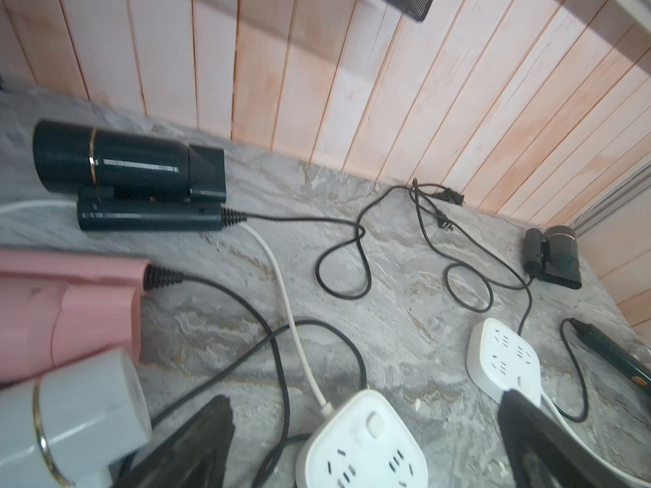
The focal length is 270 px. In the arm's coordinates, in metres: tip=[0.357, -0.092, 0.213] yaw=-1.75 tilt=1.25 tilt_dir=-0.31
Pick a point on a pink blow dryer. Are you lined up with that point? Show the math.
Pink blow dryer: pixel (60, 300)
Spot straight below the gripper: (281, 476)
Gap right in the image ~ -0.178 m
Gap up in the image ~ 0.078 m
Image right, in the arm's axes = (cos(yaw), sin(yaw)) = (cos(-1.75), sin(-1.75)) = (-0.178, -0.984)
Image up, in the arm's axes = (-sin(yaw), cos(yaw)) = (0.984, -0.178)
Move = gap right * image right + gap up * image up = -0.178 * (-0.178, -0.984) + 0.078 * (0.984, -0.178) = (0.108, 0.161) m
Goal = tip + move = (0.357, -0.092) + (0.108, 0.161) = (0.465, 0.069) m
Distance to move = sqrt(0.108**2 + 0.161**2) = 0.194 m
Lined up (within 0.02 m)? 0.194 >= 0.02, so no
